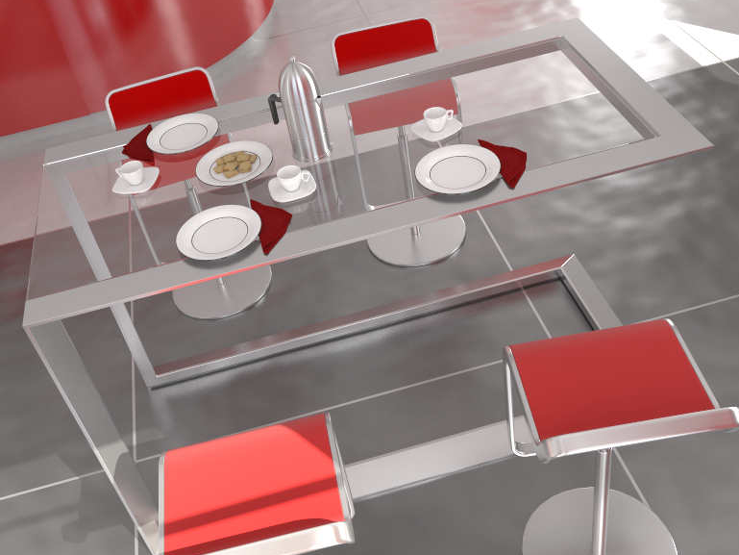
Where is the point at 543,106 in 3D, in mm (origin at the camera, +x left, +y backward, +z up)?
(-475, -2324, 468)

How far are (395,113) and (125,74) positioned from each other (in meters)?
2.61

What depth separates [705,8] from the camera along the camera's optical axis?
4.68 meters

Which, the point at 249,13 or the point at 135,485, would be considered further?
the point at 249,13

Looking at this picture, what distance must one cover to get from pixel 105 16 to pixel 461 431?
9.52 feet

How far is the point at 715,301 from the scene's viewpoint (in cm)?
306

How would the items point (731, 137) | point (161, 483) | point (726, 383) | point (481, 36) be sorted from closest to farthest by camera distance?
point (161, 483) < point (726, 383) < point (731, 137) < point (481, 36)

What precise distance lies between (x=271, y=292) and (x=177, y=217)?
4.19 feet

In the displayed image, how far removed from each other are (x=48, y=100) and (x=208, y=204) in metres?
2.74

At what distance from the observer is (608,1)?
4905 mm

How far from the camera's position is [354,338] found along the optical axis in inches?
125

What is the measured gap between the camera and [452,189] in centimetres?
210

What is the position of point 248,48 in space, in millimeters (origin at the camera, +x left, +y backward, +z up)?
(733, -5105, 1385)

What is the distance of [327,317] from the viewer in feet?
10.8

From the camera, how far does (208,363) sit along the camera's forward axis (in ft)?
10.2

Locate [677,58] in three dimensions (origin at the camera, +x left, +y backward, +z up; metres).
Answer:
(-1.57, -4.33, 1.11)

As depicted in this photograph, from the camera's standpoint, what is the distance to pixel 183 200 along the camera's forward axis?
7.33ft

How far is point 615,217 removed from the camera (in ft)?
11.4

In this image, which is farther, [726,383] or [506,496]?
[726,383]

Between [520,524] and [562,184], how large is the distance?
1.05 m

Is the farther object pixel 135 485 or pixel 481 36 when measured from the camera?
pixel 481 36

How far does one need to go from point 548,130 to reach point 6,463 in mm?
2146

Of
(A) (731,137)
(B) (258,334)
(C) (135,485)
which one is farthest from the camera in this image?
(A) (731,137)
